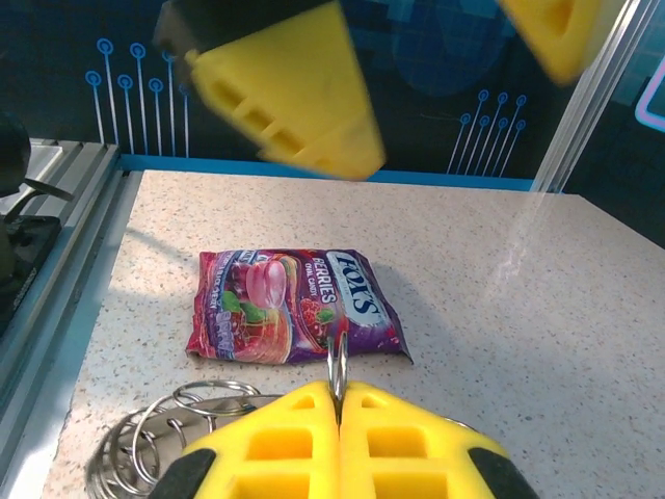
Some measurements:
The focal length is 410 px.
is the surface at [632, 269] closer than 100 cm to the camera
Reply YES or NO. Answer: YES
Work out how far the surface at [446, 126] is from the camera's viewpoint. Give it in cm. Roughly is fine. Just the number. Answer: 66
In this picture, how far from the camera is the surface at [99, 395] (cm)? Roughly is fine. Just the number. Answer: 25
Estimate the distance between the camera and the surface at [134, 24]. Give it in cm. Roughly is fine. Just the number. Answer: 49
What's the camera depth reading for the surface at [509, 126] (cm)? Roughly is fine. Just the number. Answer: 69
Please report the distance between the lens and the surface at [345, 110]. Give it in cm. Roughly is fine. Just the number. Answer: 12
What's the spatial distance between the surface at [345, 110] and the surface at [134, 24] (cm)? Roughly is fine. Just the number. Answer: 49
At what distance from the camera does the surface at [210, 370] appear (cm)? Roughly is fine. Just the number. Answer: 28
